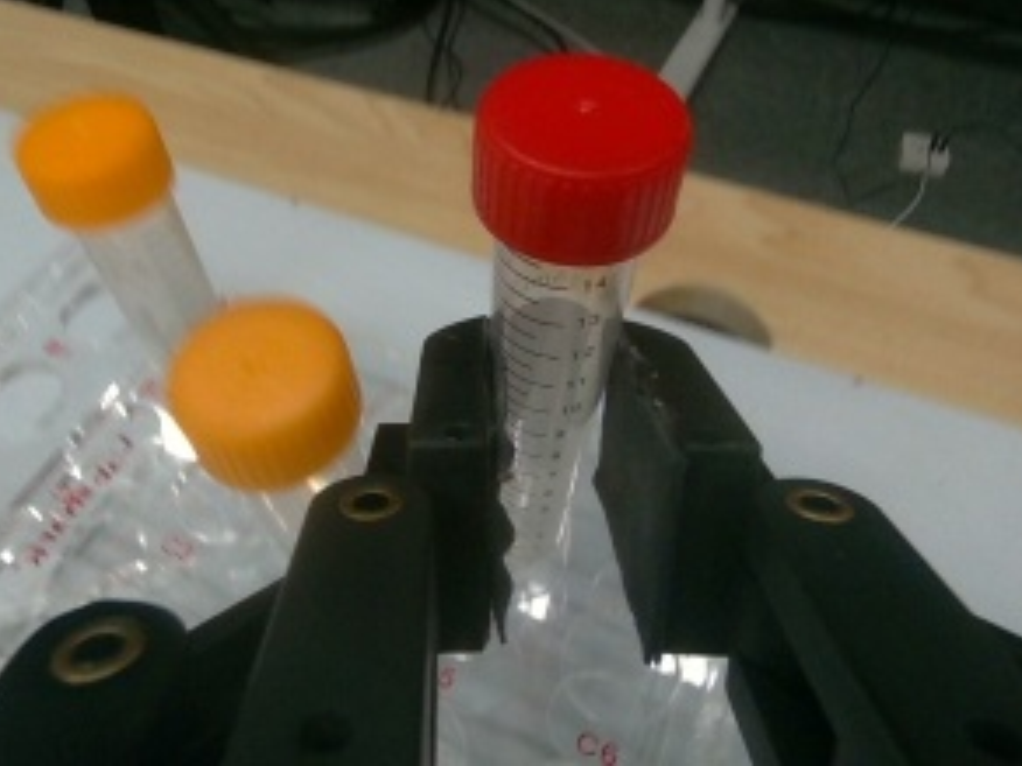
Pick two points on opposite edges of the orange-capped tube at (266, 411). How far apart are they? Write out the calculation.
True size ~ 2.1 cm
Edges: (208, 470), (341, 336)
Apparent size = sqrt((341 - 208)**2 + (470 - 336)**2) = 189 px
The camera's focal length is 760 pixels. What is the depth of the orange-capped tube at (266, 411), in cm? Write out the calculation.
Distance from the camera = focal length * true size / apparent size = 760 * 2.1 / 189 = 8.4 cm
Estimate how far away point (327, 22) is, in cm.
152.2
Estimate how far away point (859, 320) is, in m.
0.27
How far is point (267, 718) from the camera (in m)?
0.05
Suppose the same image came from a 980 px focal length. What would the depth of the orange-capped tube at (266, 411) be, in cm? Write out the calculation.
Distance from the camera = focal length * true size / apparent size = 980 * 2.1 / 189 = 10.9 cm
